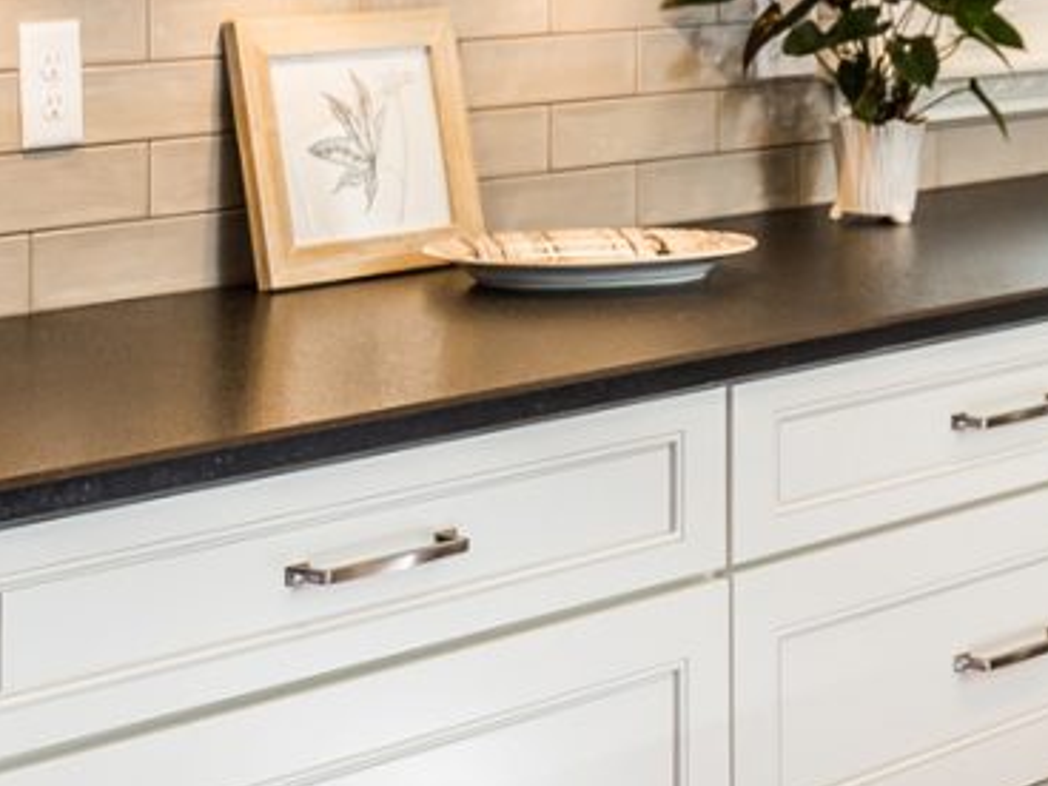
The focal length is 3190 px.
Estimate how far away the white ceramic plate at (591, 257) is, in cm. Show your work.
Endpoints: (425, 251), (753, 251)
Actual size: about 32.4 cm
Size in pixels = 753 - 425 = 328 px
Depth = focal length * actual size / size in pixels = 3190 * 32.4 / 328 = 315.1 cm
